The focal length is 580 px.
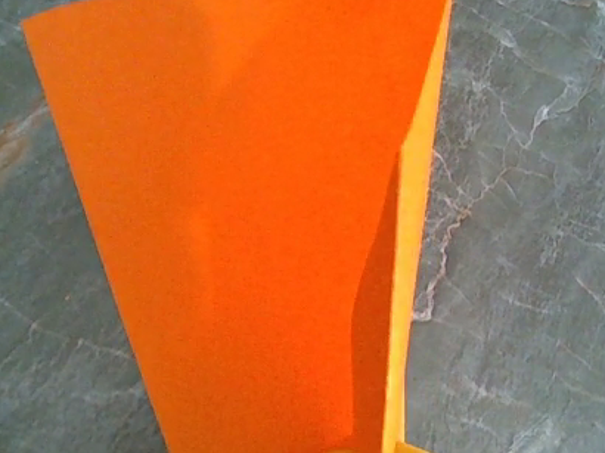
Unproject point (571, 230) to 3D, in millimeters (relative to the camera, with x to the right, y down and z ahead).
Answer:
(64, 1, 132)

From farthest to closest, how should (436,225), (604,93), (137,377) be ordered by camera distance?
(604,93) > (436,225) > (137,377)

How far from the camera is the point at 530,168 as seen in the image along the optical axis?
135 millimetres

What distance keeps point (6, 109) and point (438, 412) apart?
0.339ft

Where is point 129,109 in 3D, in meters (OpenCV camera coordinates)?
(-0.034, -0.023, 0.120)

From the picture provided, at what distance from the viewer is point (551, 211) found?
0.132 m

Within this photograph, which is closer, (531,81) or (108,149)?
(108,149)

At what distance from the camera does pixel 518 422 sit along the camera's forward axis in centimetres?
11.4

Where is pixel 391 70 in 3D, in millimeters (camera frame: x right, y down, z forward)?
(20, -35, 132)

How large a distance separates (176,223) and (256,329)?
25mm

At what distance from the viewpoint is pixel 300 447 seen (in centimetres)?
10.4

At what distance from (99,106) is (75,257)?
0.031 m

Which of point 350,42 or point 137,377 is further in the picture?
point 350,42

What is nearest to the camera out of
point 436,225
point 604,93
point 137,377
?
point 137,377

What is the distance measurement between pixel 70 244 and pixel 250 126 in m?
0.041

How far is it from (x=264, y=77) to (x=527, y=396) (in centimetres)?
8.7

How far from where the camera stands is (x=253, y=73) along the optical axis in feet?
0.413

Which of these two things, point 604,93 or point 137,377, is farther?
point 604,93

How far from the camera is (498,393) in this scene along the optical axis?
11.6 cm

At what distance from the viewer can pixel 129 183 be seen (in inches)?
4.56

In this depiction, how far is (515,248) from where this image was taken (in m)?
0.128

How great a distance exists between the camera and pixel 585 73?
148 millimetres

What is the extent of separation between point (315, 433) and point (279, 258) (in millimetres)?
34
